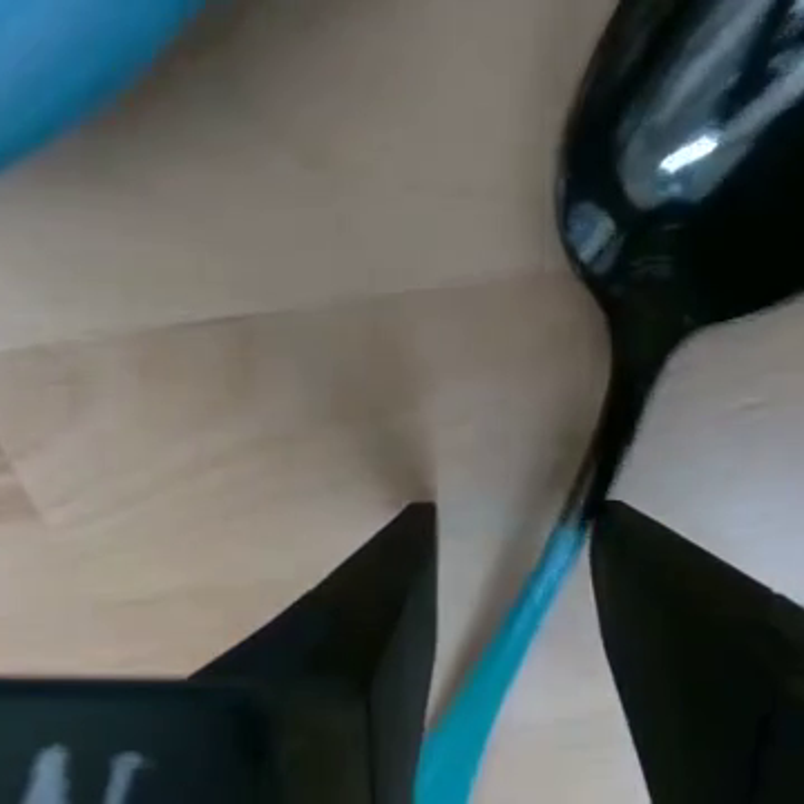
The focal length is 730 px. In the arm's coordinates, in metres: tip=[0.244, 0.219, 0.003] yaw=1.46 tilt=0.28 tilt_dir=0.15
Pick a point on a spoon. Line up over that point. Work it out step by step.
Spoon: pixel (704, 202)
Where the gripper would land: (505, 503)
Gap right in the picture ≈ 0.020 m
Gap up in the picture ≈ 0.050 m
Picture right, in the arm's axes = (cos(yaw), sin(yaw)) = (cos(1.46), sin(1.46)) = (0.111, 0.994)
Picture up, in the arm's axes = (-sin(yaw), cos(yaw)) = (-0.994, 0.111)
Move = gap right × picture right + gap up × picture up = 0.020 × (0.111, 0.994) + 0.050 × (-0.994, 0.111) = (-0.047, 0.025) m
Goal = tip + move = (0.244, 0.219) + (-0.047, 0.025) = (0.197, 0.244) m
Distance to move = √((-0.047)² + 0.025²) = 0.053 m
Lined up already (within 0.02 m)? 0.053 ≥ 0.02, so no
